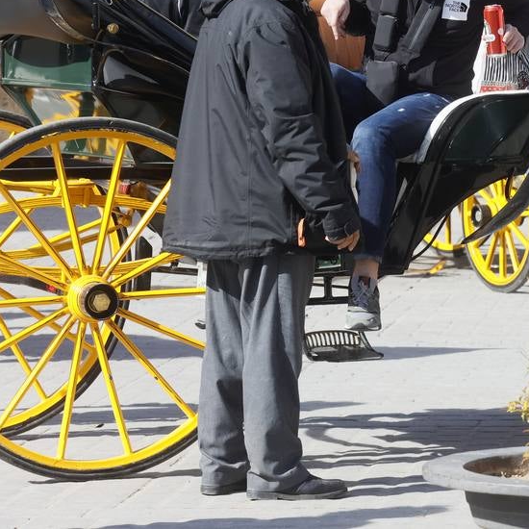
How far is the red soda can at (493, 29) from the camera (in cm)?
1468.8
